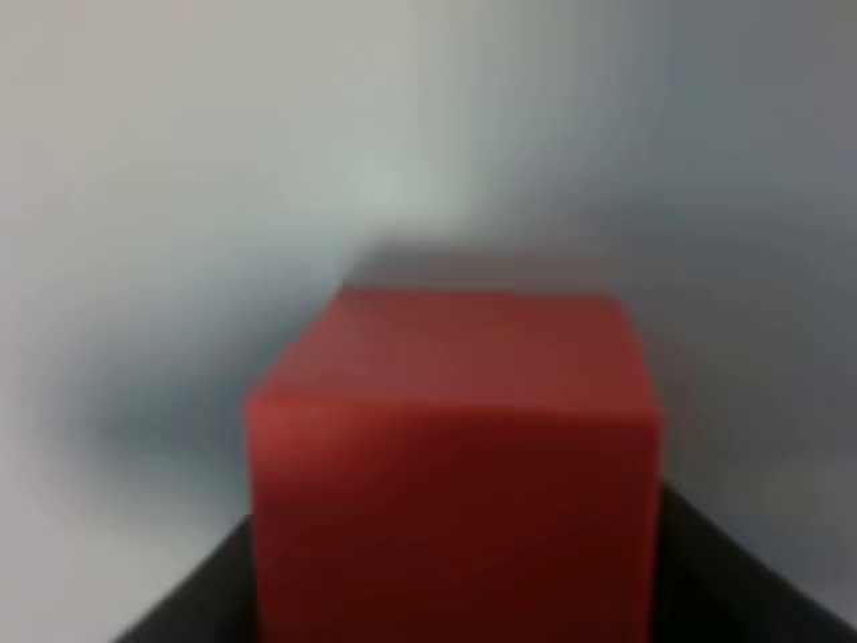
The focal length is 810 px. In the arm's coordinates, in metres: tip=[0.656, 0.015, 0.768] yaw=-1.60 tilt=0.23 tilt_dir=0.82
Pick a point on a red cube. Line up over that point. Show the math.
Red cube: at (455, 456)
Going straight down, the gripper lands at: (457, 488)
Offset right in the image ≈ 0.004 m
Offset up in the image ≈ 0.025 m
Image right, in the arm's axes = (cos(yaw), sin(yaw)) = (cos(-1.60), sin(-1.60)) = (-0.029, -1.000)
Image up, in the arm's axes = (-sin(yaw), cos(yaw)) = (1.000, -0.029)
Move = offset right × image right + offset up × image up = 0.004 × (-0.029, -1.000) + 0.025 × (1.000, -0.029) = (0.025, -0.005) m
Target = tip + move = (0.656, 0.015) + (0.025, -0.005) = (0.681, 0.010) m
Distance to move = √(0.025² + (-0.005)²) = 0.025 m
Lined up before the move (within 0.02 m)? 0.025 ≥ 0.02, so no
